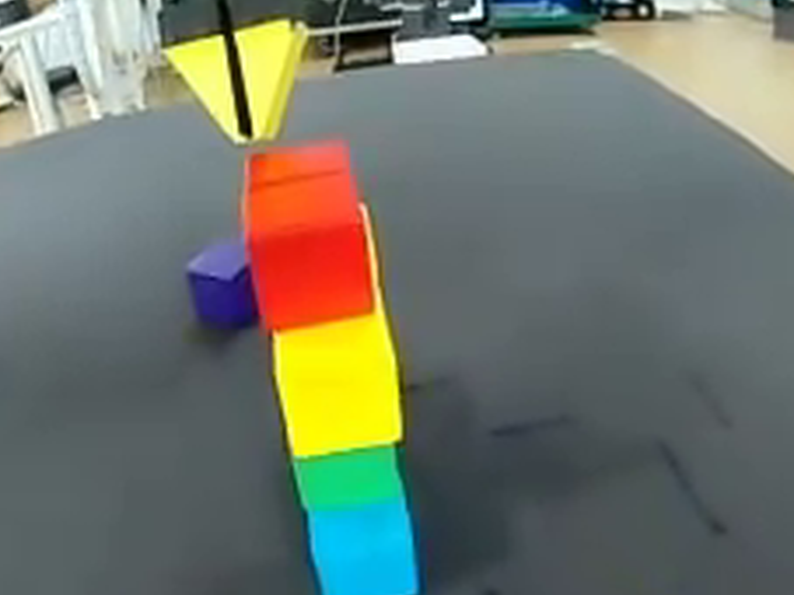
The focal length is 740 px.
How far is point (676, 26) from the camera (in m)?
3.845
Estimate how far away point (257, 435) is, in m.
0.296
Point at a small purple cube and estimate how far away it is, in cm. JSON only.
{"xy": [225, 295], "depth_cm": 34.7}
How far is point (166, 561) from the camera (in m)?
0.247
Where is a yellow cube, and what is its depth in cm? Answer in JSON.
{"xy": [334, 365], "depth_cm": 18.4}
